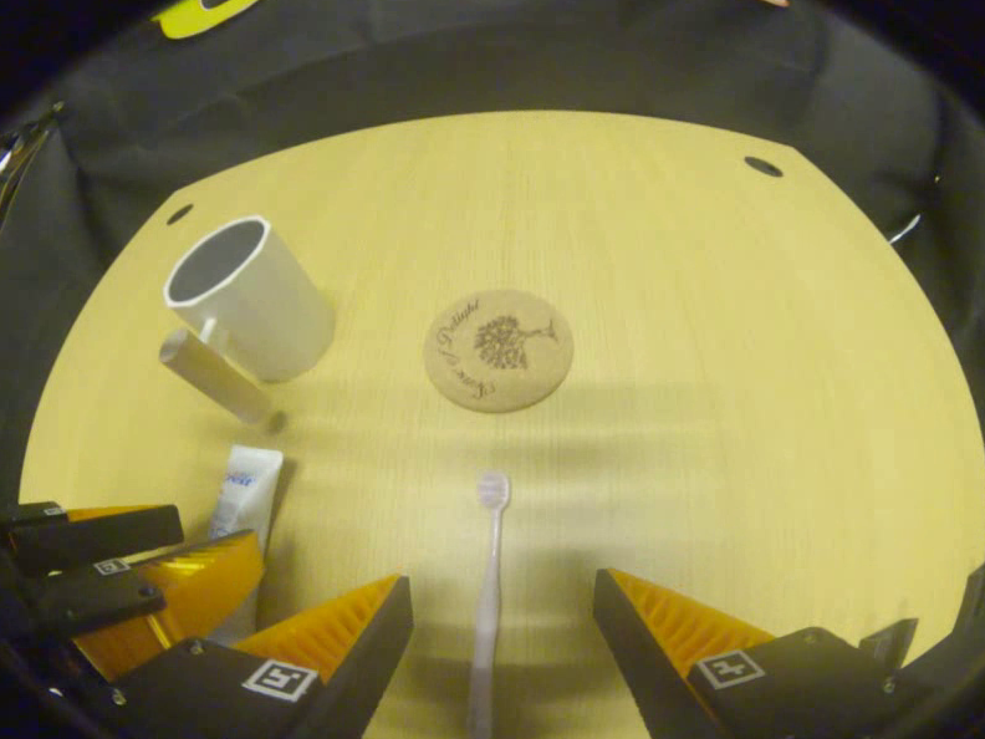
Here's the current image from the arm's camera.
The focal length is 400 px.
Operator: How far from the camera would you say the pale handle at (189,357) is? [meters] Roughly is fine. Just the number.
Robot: 0.13
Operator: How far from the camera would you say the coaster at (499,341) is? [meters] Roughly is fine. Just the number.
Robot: 0.24
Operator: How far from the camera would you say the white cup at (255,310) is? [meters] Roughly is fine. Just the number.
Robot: 0.18
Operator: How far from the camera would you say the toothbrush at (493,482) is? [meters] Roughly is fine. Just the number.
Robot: 0.20
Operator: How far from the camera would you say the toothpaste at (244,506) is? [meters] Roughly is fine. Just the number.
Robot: 0.17
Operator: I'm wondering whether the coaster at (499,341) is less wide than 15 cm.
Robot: yes
